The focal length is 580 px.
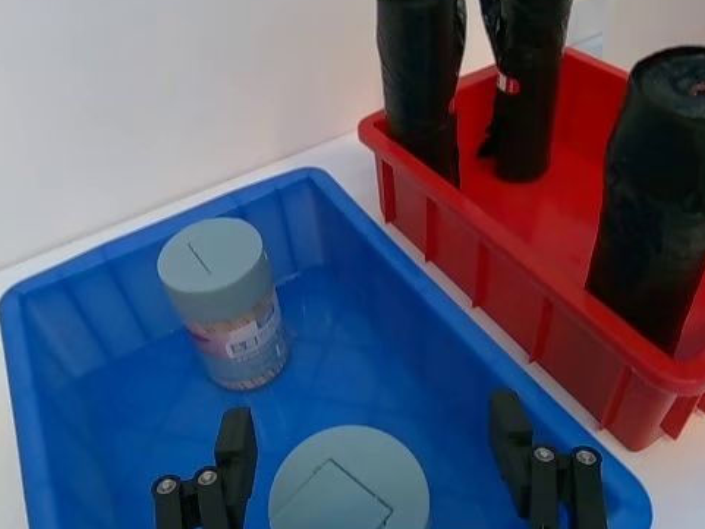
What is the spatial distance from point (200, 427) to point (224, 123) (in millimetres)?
226

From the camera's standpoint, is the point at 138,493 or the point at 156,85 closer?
the point at 138,493

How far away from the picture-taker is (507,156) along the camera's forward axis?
1.302 feet

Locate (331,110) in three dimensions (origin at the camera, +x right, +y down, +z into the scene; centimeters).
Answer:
(-1.7, -12.5, 46.2)

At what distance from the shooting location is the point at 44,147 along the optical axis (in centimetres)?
36.6

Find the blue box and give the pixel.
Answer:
[53, 326]

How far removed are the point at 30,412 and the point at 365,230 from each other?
6.43 inches

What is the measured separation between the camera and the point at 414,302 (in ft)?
0.863

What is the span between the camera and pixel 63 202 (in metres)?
0.395

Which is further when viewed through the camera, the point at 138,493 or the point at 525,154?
the point at 525,154

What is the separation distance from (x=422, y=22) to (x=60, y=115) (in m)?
0.236

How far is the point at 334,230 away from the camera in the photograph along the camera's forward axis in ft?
1.058

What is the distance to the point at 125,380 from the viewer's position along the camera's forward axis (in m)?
0.317

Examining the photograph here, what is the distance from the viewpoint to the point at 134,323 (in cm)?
32.0

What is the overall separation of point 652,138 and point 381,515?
141 mm

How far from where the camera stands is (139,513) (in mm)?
264

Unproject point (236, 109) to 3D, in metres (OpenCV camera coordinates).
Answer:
(-0.086, -0.115, 0.419)

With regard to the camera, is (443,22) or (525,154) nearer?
(443,22)
